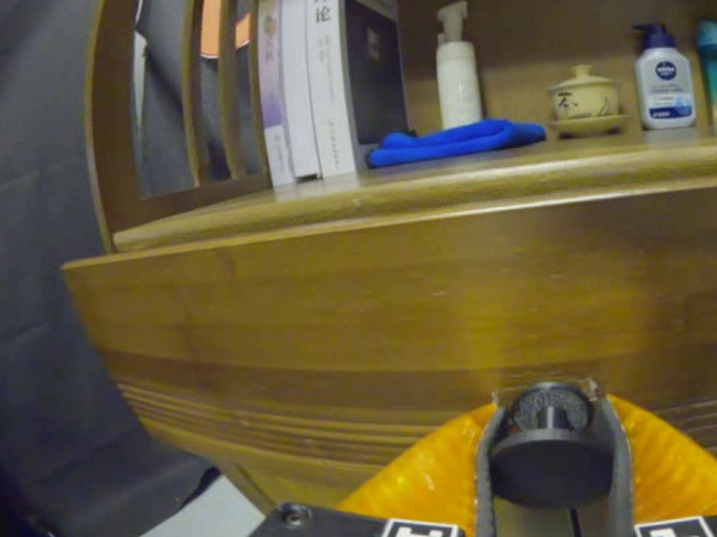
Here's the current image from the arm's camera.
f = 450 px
> How far does the cloth located at (453, 141) lie from the point of view of this shot?
373 mm.
> farther from camera: the spot at pixel (688, 388) than the slim bottle located at (716, 74)? (yes/no)
No.
> Can you tell how far the drawer located at (560, 307) is from the camera?
146 mm.
> Can you measure the spot at pixel (540, 491) to the pump bottle located at (457, 67)?
460 mm.
> Camera distance of the pump bottle located at (457, 67)?
433 mm.
